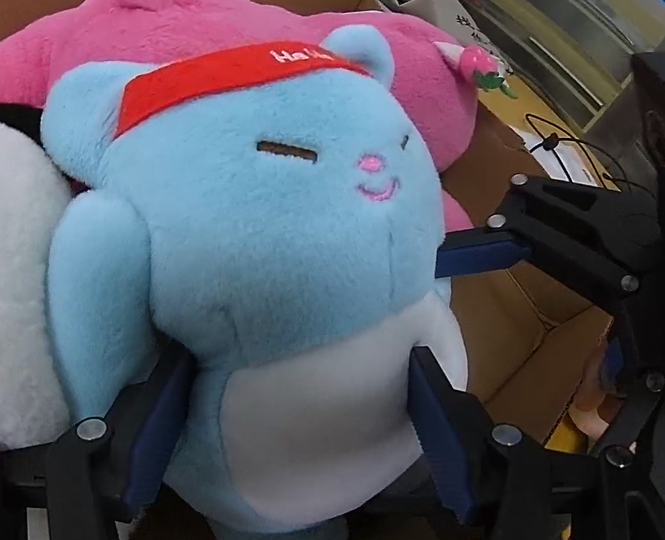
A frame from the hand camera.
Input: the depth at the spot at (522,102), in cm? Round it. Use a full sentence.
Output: The depth of the spot at (522,102) is 61 centimeters.
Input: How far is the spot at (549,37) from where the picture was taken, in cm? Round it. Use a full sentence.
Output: The estimated depth of the spot at (549,37) from the camera is 61 centimeters.
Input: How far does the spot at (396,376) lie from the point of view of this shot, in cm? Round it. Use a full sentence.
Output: Relative to the camera, the spot at (396,376) sits at a depth of 11 centimeters.
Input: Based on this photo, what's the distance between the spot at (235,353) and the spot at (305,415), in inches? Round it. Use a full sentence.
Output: Measured in 3D, the distance from the spot at (235,353) to the spot at (305,415) is 1 inch.
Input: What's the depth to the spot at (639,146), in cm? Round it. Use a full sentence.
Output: Relative to the camera, the spot at (639,146) sits at a depth of 57 centimeters.
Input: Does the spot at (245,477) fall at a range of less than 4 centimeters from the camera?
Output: no
